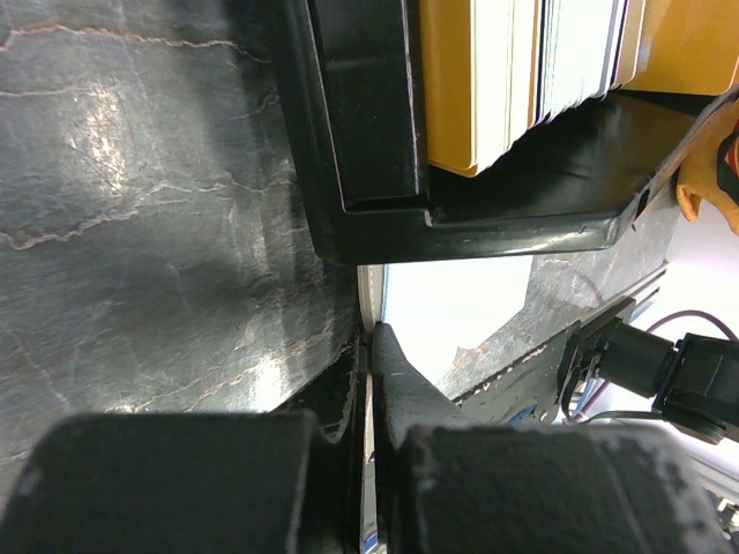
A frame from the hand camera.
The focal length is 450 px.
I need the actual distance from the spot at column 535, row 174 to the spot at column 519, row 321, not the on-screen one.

20.8cm

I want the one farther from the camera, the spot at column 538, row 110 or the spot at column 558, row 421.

the spot at column 538, row 110

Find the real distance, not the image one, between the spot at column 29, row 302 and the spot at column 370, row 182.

7.3cm

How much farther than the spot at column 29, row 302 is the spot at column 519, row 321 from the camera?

21.0cm

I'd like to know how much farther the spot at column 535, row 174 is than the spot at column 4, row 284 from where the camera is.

2.1cm

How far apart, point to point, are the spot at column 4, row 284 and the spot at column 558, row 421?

10.1cm

